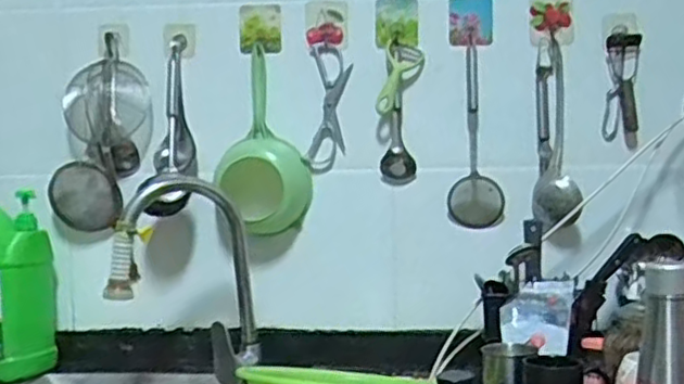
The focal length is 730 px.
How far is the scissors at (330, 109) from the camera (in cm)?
126.2
